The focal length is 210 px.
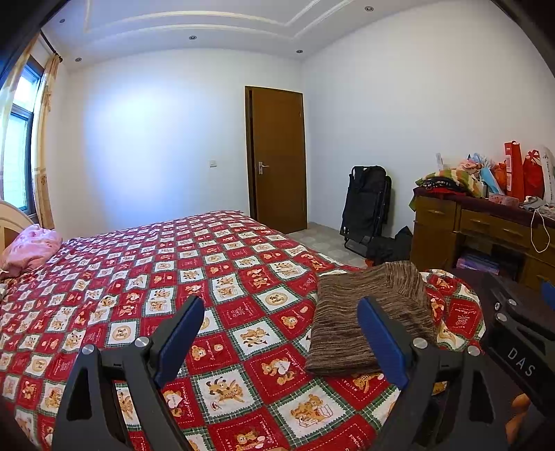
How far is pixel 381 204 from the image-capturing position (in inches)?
73.75

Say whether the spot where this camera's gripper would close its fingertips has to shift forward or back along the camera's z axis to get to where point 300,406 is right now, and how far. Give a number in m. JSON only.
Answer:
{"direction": "forward", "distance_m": 0.099}

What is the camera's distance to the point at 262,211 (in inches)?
110.82

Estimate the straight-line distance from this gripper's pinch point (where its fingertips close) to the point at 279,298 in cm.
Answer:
38.5

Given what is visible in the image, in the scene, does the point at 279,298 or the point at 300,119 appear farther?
the point at 300,119

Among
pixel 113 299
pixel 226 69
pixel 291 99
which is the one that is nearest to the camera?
pixel 113 299

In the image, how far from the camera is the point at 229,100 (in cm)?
226.0

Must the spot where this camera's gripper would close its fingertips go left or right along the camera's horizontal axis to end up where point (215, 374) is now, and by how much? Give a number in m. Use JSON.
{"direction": "left", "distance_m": 0.106}

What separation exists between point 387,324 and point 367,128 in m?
2.374

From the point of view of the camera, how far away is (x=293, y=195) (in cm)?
299.4

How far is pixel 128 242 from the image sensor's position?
101.6 centimetres

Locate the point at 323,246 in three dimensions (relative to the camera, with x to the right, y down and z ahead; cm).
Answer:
(52.8, 9.0, 251.4)

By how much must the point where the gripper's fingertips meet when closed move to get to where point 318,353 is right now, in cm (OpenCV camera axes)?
(5.9, 13.9, 15.8)

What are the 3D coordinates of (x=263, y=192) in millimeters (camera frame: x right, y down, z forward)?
(-206, -614, 2747)

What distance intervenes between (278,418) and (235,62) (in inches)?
129.86

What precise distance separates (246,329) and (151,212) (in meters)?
2.304

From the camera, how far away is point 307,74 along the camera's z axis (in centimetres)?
247.7

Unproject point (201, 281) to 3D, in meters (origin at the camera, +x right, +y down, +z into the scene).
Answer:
(-0.239, 0.128, 0.612)

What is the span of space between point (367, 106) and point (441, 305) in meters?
2.247

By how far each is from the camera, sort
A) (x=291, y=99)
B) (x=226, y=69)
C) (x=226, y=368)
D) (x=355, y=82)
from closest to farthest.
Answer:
1. (x=226, y=368)
2. (x=355, y=82)
3. (x=226, y=69)
4. (x=291, y=99)

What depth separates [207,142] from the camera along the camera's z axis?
2293 mm

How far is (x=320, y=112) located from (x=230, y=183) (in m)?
1.553

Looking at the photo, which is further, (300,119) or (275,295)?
(300,119)

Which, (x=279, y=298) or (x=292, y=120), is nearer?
(x=279, y=298)

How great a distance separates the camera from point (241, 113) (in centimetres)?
237.8

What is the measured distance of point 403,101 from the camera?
4.655ft

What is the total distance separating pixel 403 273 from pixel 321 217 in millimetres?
2712
